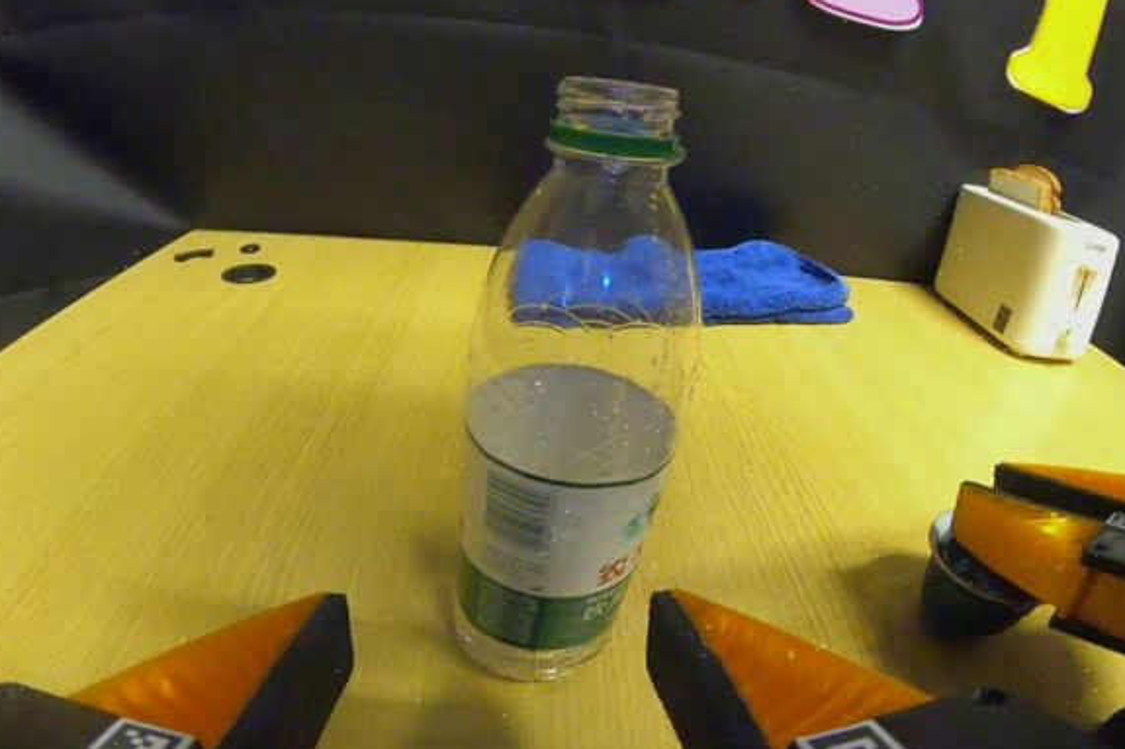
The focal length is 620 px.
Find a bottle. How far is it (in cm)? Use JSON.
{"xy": [587, 304], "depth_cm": 14.2}
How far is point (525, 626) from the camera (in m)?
0.184
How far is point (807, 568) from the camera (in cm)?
25.4
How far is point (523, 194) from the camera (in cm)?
59.8
